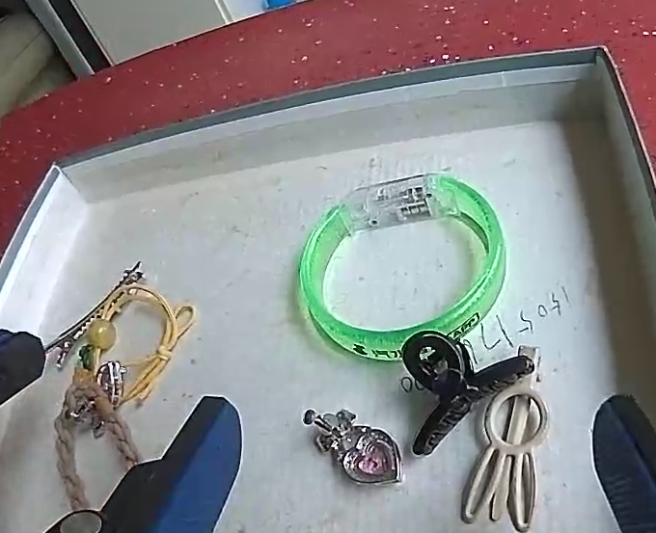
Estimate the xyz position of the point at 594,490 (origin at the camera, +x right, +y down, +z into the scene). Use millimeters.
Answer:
(74, 65, 149)

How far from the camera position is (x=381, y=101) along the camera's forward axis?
251mm

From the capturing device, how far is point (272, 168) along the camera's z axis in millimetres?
285

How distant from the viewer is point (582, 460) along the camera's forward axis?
0.156 m

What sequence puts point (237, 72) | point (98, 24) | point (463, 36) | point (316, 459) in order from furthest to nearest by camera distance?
1. point (98, 24)
2. point (237, 72)
3. point (463, 36)
4. point (316, 459)

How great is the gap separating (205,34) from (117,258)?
0.212 metres

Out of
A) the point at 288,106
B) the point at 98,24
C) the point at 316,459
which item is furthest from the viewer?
the point at 98,24

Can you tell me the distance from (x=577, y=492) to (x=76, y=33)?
112.2cm

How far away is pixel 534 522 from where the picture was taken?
0.151 metres

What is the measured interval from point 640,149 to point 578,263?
4.6cm

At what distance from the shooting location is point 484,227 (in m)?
0.207

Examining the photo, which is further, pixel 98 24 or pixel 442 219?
pixel 98 24

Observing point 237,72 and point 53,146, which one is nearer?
point 237,72

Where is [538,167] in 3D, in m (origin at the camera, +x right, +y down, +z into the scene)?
(0.084, -0.040, 0.227)

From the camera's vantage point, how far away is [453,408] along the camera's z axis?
16.8cm

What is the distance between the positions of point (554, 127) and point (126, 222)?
0.219m

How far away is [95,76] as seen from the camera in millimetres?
458

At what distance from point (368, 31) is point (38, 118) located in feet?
0.991

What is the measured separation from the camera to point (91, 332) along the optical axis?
0.811 feet

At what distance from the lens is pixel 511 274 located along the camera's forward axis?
0.664ft

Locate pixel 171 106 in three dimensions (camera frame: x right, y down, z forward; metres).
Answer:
(-0.105, -0.103, 0.371)

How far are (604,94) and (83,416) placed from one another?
253 millimetres

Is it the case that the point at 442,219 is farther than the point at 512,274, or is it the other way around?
the point at 442,219
